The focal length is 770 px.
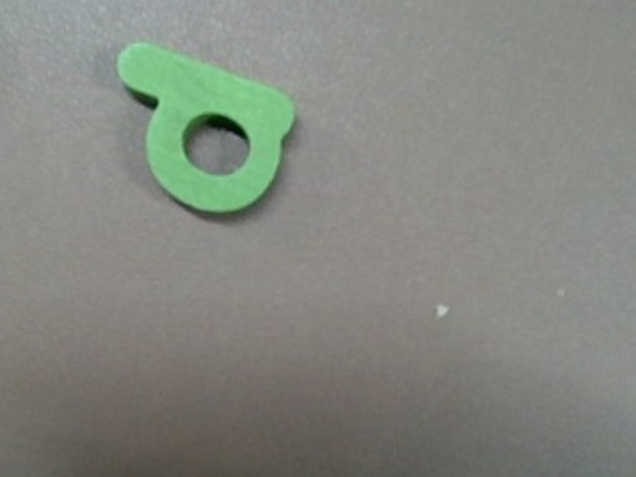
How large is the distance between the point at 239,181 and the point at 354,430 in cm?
5.3

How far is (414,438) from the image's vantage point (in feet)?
0.489

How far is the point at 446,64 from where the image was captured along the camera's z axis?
0.148m

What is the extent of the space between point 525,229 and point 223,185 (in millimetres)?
58

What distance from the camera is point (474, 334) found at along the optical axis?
0.150m

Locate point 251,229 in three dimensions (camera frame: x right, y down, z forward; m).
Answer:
(-0.013, -0.002, 0.145)

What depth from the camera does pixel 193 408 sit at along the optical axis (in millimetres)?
144

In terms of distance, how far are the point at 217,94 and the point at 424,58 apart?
0.130 feet

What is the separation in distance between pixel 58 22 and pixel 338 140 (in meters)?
0.056

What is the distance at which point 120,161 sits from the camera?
0.465 feet

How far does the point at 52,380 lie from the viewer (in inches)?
5.56

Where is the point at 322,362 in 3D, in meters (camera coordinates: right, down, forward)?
(0.001, 0.024, 0.147)

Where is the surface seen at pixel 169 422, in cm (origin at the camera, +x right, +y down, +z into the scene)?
(-2.8, 3.5, 14.4)

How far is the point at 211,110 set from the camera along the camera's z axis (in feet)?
0.443

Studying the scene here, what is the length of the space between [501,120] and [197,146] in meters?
0.057

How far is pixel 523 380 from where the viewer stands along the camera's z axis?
151 millimetres

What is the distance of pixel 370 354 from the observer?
0.148 meters

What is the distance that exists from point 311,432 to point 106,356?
0.137 feet
